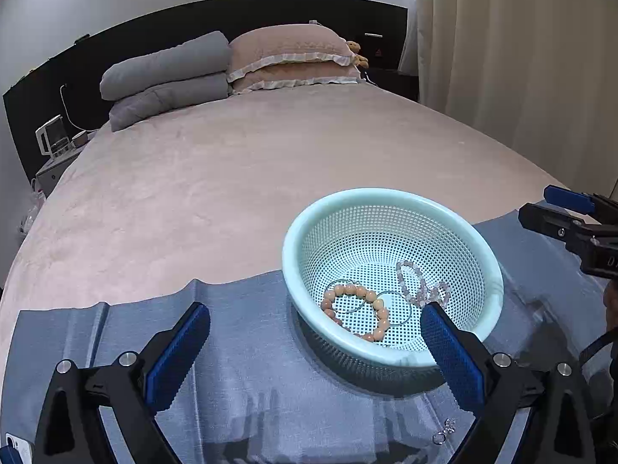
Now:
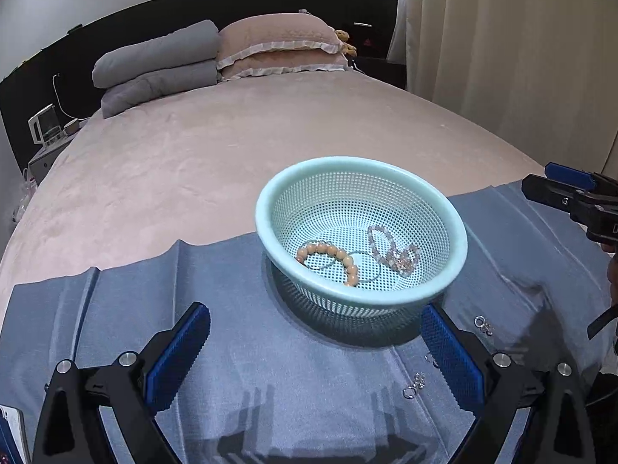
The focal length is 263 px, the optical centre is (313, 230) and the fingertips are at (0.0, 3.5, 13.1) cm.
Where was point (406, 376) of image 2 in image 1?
[436, 423]
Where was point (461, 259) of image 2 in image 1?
[498, 304]
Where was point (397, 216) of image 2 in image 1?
[425, 251]
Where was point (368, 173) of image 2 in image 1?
[397, 206]
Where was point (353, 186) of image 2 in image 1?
[381, 219]
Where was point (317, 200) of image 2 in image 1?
[343, 235]
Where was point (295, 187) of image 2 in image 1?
[322, 225]
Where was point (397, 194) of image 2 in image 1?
[424, 226]
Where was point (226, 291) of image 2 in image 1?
[246, 334]
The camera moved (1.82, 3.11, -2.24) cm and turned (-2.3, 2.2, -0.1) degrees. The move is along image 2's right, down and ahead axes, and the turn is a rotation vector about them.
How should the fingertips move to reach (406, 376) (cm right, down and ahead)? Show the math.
Same point in image 1: (436, 423)
Lens distortion: too large to triangulate
Depth: about 20.1 cm
Right of the camera: about 8.4 cm
Down from the camera: about 13.2 cm
From the fingertips = (right, down, depth) - fingertips = (8.4, 13.2, 20.1) - (0.0, 3.5, 13.1) = (8.4, 9.7, 7.0) cm
Between the fingers? no
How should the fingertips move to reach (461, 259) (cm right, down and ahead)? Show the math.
Same point in image 1: (498, 304)
Lens distortion: too large to triangulate
Depth: about 20.4 cm
Right of the camera: about 13.0 cm
Down from the camera: about 2.6 cm
From the fingertips = (right, down, depth) - fingertips = (13.0, 2.6, 20.4) - (0.0, 3.5, 13.1) = (13.0, -0.9, 7.3) cm
Between the fingers? no
